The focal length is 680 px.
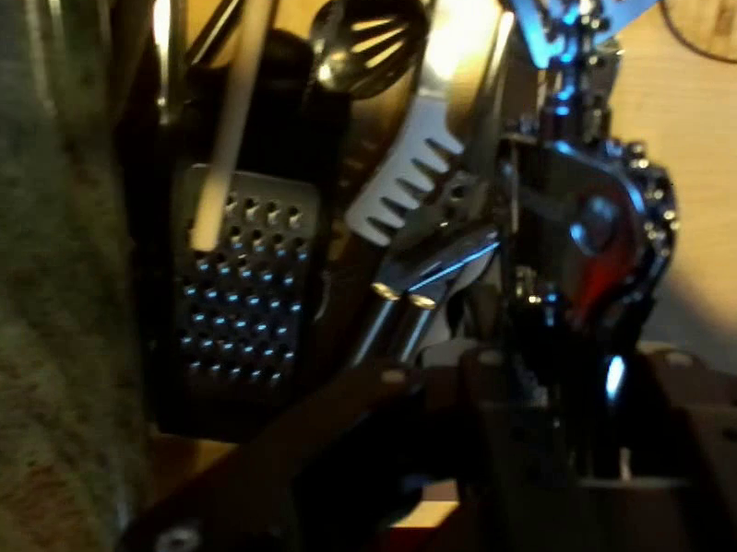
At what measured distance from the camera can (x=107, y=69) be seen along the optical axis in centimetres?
24.0

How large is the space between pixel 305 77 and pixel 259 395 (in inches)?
7.04

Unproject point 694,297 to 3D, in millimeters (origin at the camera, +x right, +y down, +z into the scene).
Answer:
(199, 13, 407)

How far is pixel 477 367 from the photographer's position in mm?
125

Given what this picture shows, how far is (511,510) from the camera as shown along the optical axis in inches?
3.18

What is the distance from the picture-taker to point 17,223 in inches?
9.37

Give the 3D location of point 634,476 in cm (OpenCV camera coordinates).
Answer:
(4.6, 3.5, 11.7)

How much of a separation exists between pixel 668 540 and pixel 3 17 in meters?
0.233

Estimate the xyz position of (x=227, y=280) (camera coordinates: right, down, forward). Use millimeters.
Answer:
(-75, 2, 362)

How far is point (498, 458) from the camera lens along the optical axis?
92 millimetres

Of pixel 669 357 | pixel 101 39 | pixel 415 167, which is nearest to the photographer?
pixel 669 357

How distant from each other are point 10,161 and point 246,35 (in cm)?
13.3

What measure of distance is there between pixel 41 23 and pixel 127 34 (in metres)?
0.135

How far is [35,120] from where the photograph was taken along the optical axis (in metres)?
0.227

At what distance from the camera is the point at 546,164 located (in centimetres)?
12.5

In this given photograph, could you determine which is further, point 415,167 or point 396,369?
point 415,167

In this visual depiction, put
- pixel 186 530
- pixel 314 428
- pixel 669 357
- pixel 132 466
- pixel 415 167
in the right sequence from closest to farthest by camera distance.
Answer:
pixel 186 530, pixel 314 428, pixel 669 357, pixel 132 466, pixel 415 167

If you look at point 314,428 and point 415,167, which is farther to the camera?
point 415,167

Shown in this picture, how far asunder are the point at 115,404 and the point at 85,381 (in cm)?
1.6

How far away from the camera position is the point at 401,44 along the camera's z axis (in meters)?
0.340

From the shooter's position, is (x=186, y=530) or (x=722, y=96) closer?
(x=186, y=530)

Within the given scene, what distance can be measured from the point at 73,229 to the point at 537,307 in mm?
177

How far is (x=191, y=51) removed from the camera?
36.2 centimetres
